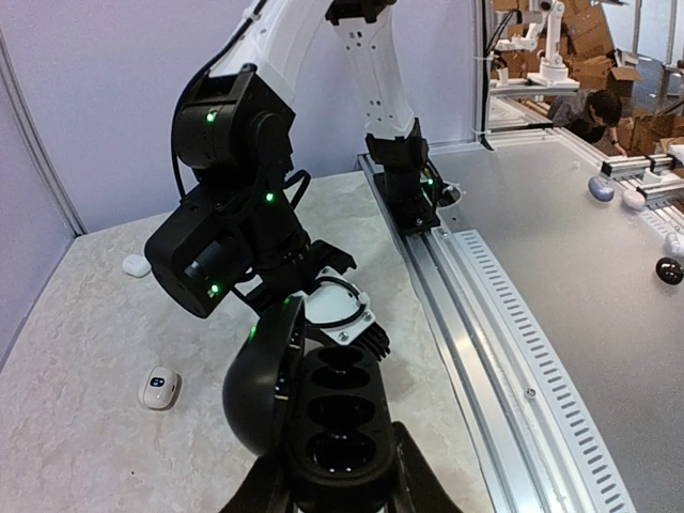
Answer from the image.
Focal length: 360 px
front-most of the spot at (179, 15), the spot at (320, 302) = The spot at (320, 302)
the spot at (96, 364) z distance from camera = 17 inches
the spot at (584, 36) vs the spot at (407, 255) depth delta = 89 inches
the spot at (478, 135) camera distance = 31 inches
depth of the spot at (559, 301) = 16 inches
